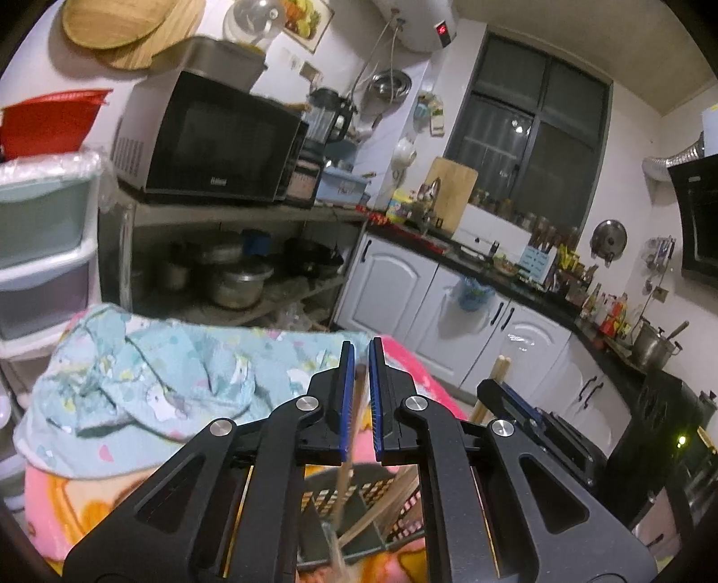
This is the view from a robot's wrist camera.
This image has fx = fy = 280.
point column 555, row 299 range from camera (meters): 1.40
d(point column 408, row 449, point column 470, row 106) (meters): 2.32
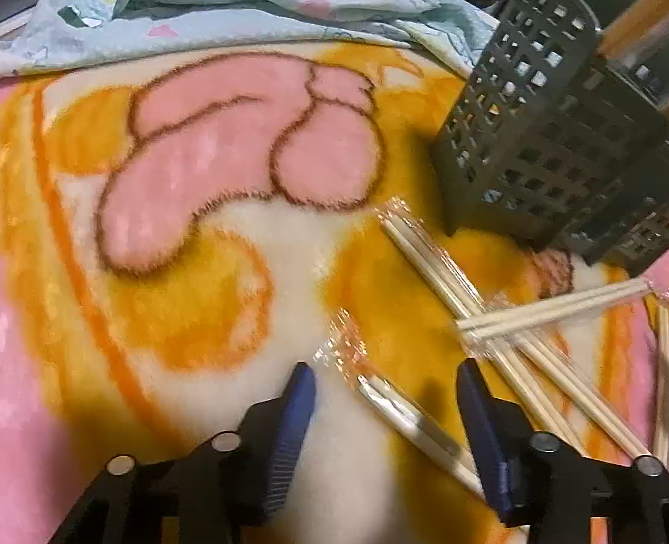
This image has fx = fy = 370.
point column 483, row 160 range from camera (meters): 0.15
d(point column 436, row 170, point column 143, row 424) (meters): 0.18
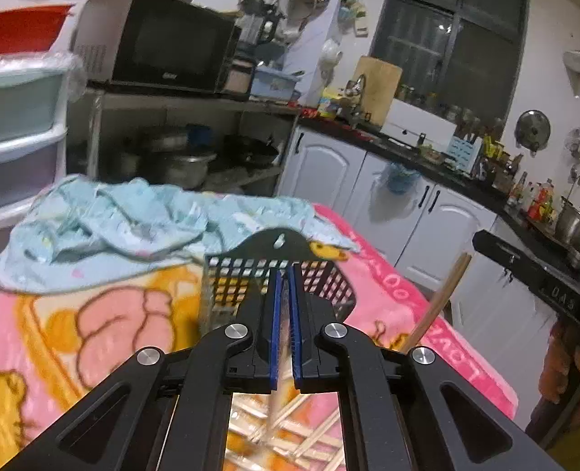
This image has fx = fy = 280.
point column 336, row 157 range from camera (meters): 1.49
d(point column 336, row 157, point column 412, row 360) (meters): 1.51
